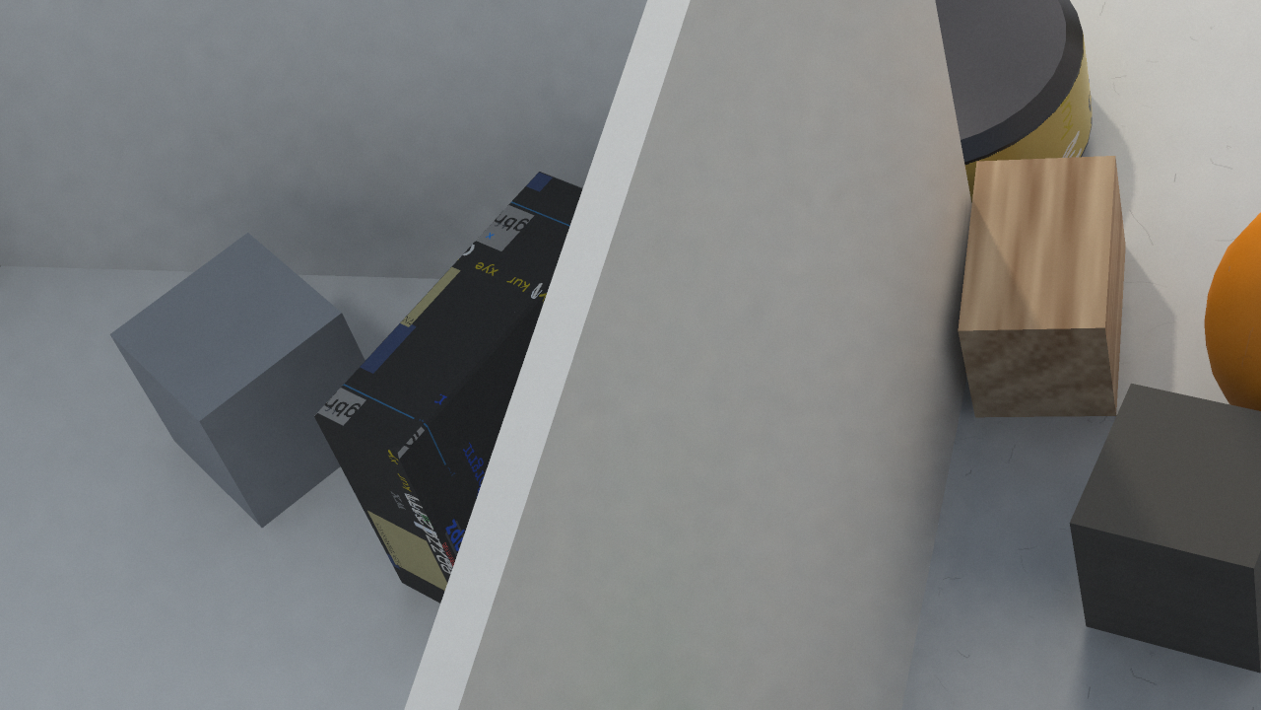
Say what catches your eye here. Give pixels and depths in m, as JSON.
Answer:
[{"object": "cube", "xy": [244, 374], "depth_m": 0.586}]

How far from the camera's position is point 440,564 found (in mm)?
560

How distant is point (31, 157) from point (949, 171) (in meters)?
0.260

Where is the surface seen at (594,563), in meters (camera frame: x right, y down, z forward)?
(-0.005, 0.030, 0.339)

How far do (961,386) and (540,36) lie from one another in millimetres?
135

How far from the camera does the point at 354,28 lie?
0.585 metres

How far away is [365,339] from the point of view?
2.125 ft

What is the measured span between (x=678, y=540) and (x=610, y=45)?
0.219m

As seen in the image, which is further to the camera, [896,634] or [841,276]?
[896,634]

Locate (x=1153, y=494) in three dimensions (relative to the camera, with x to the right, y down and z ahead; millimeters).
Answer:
(112, 30, 509)

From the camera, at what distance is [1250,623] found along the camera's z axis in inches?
20.00

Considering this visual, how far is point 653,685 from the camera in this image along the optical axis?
36.7 centimetres

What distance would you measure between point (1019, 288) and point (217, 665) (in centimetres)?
21.7

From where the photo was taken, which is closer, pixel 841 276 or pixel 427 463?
pixel 841 276

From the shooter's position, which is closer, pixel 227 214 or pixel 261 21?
pixel 261 21

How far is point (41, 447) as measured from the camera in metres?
0.650

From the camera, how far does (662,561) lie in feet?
1.209

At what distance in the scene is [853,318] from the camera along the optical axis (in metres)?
0.480
